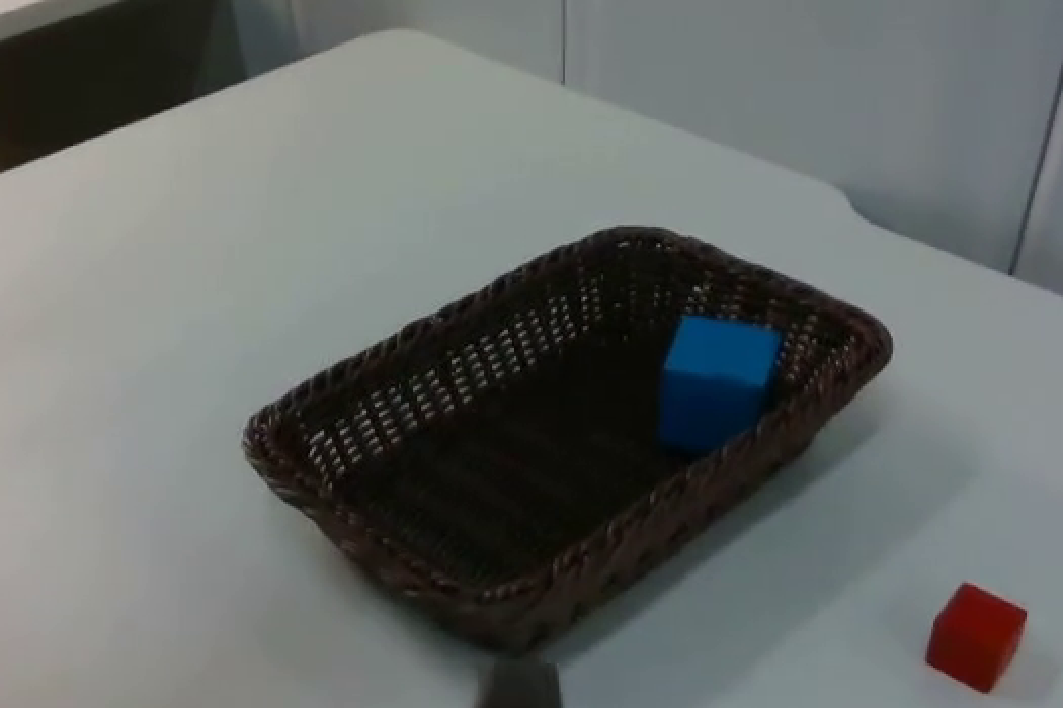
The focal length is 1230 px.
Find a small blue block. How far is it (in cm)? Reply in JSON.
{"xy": [719, 361], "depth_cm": 62.8}
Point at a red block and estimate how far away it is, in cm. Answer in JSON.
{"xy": [980, 626], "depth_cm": 53.8}
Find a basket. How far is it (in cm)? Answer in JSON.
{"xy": [476, 458], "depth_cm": 66.6}
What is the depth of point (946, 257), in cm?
83.7
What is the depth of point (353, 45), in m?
1.176
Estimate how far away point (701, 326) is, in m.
0.652
